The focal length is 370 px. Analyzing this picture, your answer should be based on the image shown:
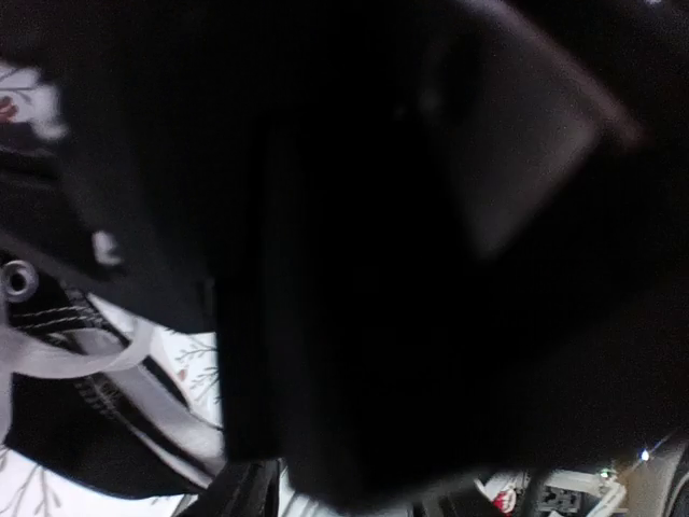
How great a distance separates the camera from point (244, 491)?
6.2 cm

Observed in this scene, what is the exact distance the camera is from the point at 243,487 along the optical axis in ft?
0.207

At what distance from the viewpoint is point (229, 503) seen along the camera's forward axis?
0.187ft
